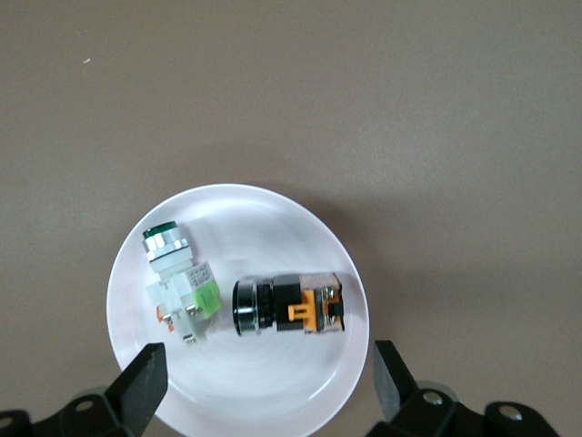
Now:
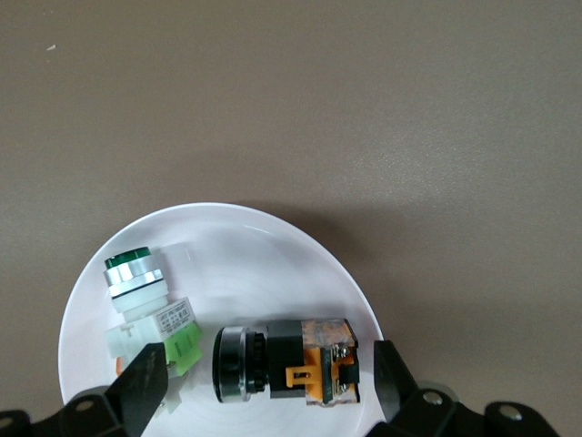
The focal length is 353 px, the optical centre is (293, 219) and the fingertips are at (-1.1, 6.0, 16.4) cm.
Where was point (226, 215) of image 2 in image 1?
[238, 194]
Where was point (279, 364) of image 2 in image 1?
[283, 303]
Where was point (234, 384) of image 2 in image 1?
[249, 321]
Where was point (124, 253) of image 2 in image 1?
[157, 226]
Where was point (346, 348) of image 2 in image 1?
[333, 290]
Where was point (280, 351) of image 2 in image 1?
[283, 294]
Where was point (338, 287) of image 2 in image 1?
[328, 248]
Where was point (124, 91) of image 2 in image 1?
[148, 95]
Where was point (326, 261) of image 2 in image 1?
[319, 229]
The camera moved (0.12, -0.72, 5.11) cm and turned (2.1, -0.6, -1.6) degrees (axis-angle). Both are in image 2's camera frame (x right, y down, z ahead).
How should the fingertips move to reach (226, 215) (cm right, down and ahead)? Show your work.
Same point in image 1: (238, 194)
Lens distortion: small
Without the rotation = (238, 194) rotated by (-2.1, 0.6, 1.6) degrees = (242, 206)
Parallax in x = 242 - 226 = 16 px
Pixels from centre = 242 - 293 = -51 px
Depth = (focal length * move right - pixels from centre * move ahead) / parallax = (353 * 0.12 - (-51) * 5.11) / 16 = (42.36 - (-260.61)) / 16 = 302.97 / 16 = 18.9 cm
Right of the camera = (x - centre x) * depth / focal length = (226 - 293) * 18.9 / 353 = -3.6 cm
Down from the camera = (y - centre y) * depth / focal length = (215 - 219) * 18.9 / 353 = -0.2 cm
From the fingertips = (right, down, depth) - fingertips = (-3.6, -0.2, 18.9) - (-1.1, 6.0, 16.4) = (-2.5, -6.2, 2.5) cm
Between the fingers? no
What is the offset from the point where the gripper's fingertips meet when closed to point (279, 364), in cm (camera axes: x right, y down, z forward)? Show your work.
Same point in image 1: (283, 303)
Lens distortion: small
Without the rotation = (283, 303) rotated by (-2.1, 0.6, 1.6) degrees = (284, 317)
Parallax in y = 317 - 364 = -47 px
Pixels from centre = 317 - 219 = 98 px
Depth = (focal length * move down - pixels from centre * move ahead) / parallax = (353 * (-0.72) - 98 * 5.11) / (-47) = (-254.16 - 500.78) / (-47) = -754.94 / (-47) = 16.1 cm
Right of the camera = (x - centre x) * depth / focal length = (279 - 293) * 16.1 / 353 = -0.6 cm
Down from the camera = (y - centre y) * depth / focal length = (364 - 219) * 16.1 / 353 = 6.6 cm
From the fingertips = (right, down, depth) - fingertips = (-0.6, 6.6, 16.1) - (-1.1, 6.0, 16.4) = (0.5, 0.6, -0.3) cm
Between the fingers? yes
